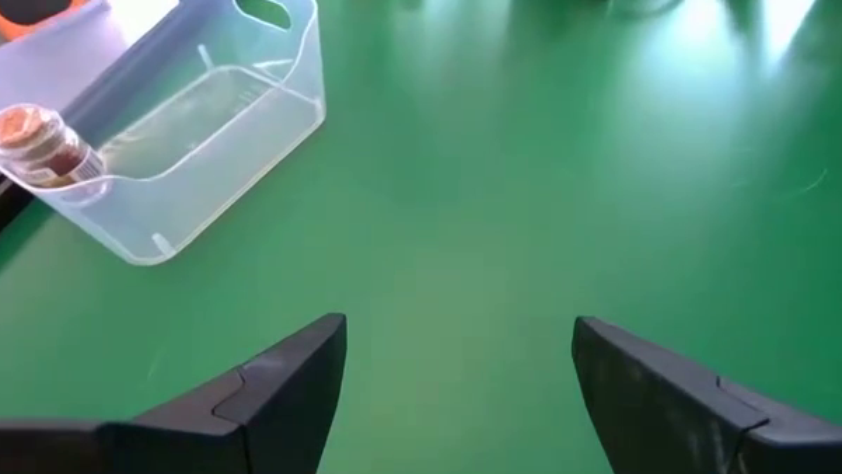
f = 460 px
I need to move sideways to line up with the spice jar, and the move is 23 cm left.
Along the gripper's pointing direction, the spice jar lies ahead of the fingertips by 17 cm.
